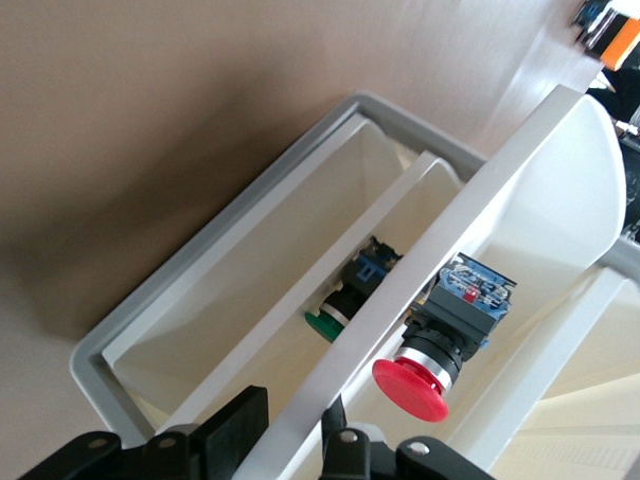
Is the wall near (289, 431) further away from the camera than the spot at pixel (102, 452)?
yes

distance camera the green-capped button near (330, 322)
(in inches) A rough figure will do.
11 in

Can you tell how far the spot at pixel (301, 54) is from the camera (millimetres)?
257 mm

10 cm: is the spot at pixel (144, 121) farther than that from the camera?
yes

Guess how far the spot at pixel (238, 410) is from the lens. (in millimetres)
132 mm

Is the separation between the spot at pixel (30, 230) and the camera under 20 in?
yes

